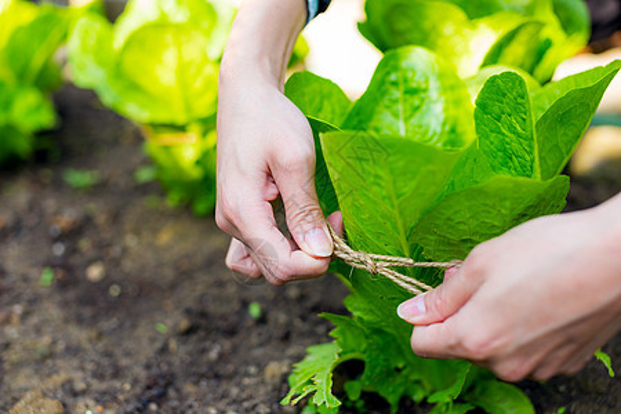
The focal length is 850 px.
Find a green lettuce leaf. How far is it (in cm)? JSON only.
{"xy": [486, 213], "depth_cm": 62.1}
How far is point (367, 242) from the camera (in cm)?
67.3
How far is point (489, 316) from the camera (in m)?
0.562
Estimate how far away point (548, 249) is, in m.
0.546
